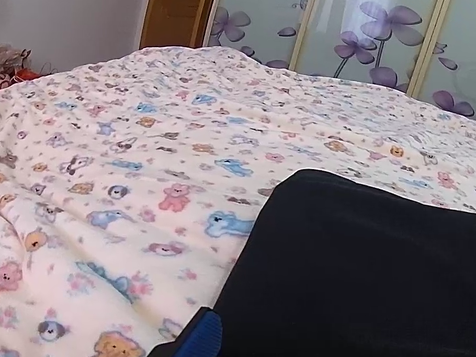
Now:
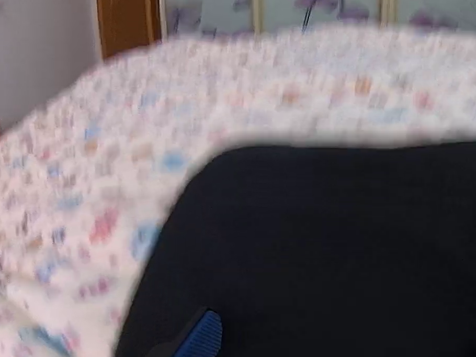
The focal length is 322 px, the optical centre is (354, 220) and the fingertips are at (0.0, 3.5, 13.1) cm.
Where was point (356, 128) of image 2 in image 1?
[392, 184]
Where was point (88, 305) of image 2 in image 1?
[157, 260]
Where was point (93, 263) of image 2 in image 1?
[159, 226]
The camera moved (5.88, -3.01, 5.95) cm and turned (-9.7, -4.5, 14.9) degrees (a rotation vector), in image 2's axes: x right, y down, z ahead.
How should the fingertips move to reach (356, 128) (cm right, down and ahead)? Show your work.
In image 1: (392, 184)
Lens distortion: small
With the camera's turn undone = (392, 184) rotated by (9.7, 4.5, -14.9) degrees = (401, 115)
Disparity in x = 401 - 356 = 45 px
Pixels from centre = 401 - 354 = 47 px
Depth = (focal length · move right - pixels from centre · move ahead) / disparity = (322 · 5.88 - 47 · 5.95) / 45 = (1893.36 - 279.65) / 45 = 1613.71 / 45 = 35.9 cm
Right of the camera ≈ 0.2 cm
Down from the camera ≈ -10.6 cm
From the fingertips = (right, down, depth) - fingertips = (0.2, -10.6, 35.9) - (0.0, 3.5, 13.1) = (0.2, -14.1, 22.8) cm
Would closing now pinch that exact spot? no
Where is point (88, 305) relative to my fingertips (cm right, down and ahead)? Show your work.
In image 1: (157, 260)
Lens distortion: too large to triangulate
Depth ≈ 14.9 cm
Right of the camera ≈ -17.2 cm
Down from the camera ≈ 5.5 cm
From the fingertips = (right, down, depth) - fingertips = (-17.2, 5.5, 14.9) - (0.0, 3.5, 13.1) = (-17.2, 2.0, 1.8) cm
Would closing now pinch that exact spot? no
